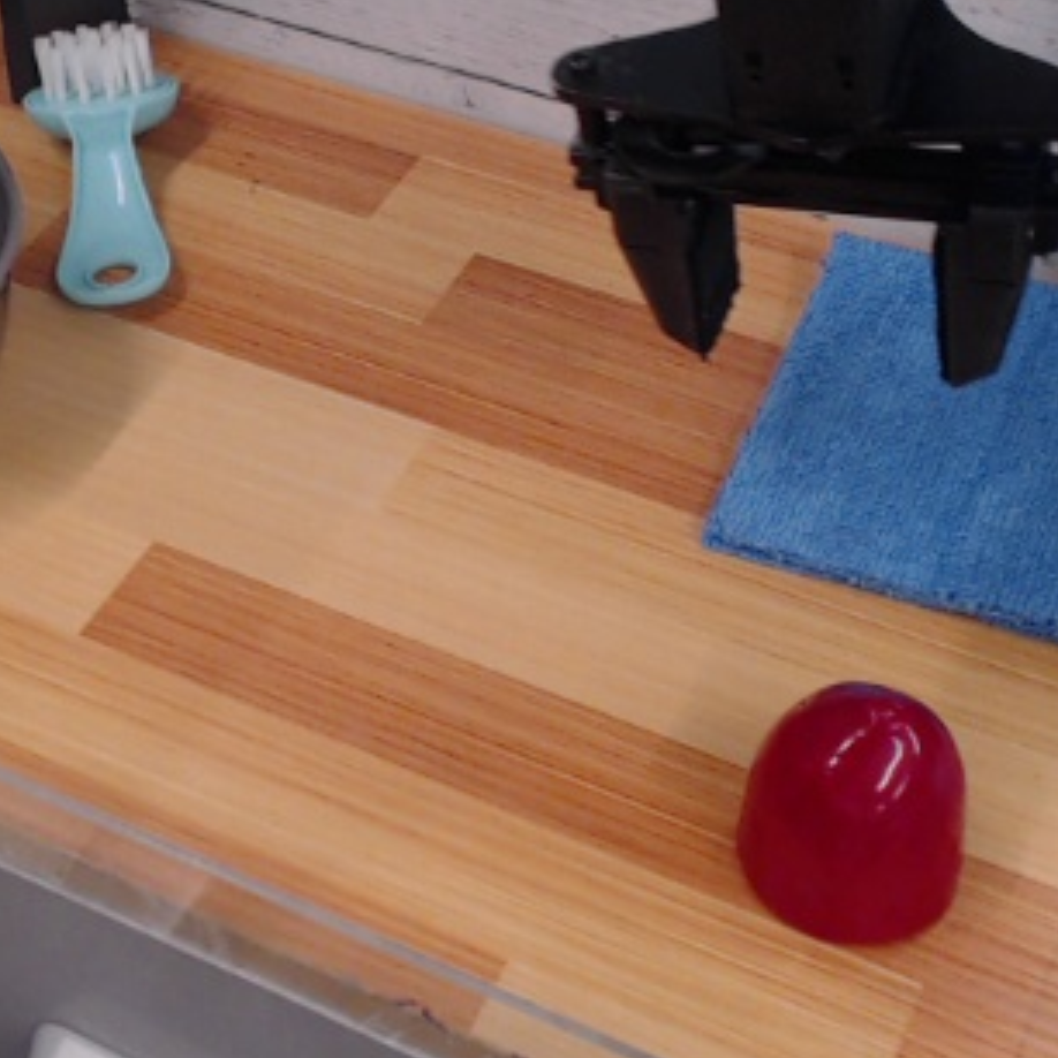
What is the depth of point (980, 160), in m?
0.38
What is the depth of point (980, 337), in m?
0.41
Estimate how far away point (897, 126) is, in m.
0.38
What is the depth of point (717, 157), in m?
0.41
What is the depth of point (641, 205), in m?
0.41
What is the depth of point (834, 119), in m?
0.38
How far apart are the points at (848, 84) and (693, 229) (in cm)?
5.6
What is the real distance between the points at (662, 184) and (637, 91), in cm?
1.9
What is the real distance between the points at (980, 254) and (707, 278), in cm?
6.4
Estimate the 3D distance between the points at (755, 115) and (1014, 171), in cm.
4.8
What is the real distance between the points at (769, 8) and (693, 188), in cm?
5.2
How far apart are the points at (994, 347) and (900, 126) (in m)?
0.06
